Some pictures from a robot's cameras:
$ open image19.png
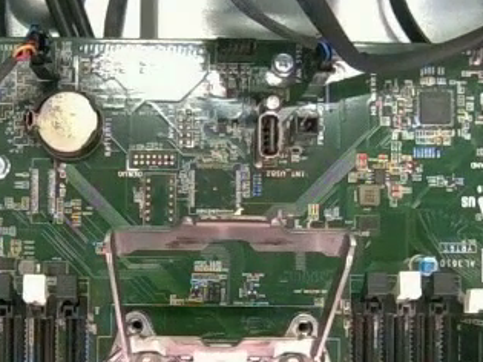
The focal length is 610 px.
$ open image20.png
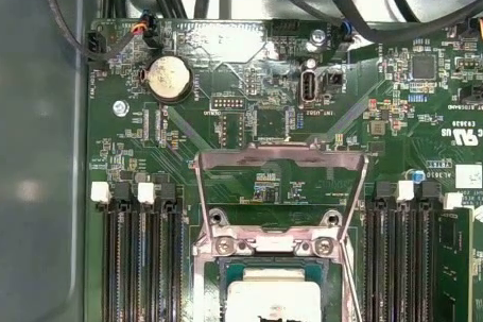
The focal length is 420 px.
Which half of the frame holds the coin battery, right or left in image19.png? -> left
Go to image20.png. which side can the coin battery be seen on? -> left
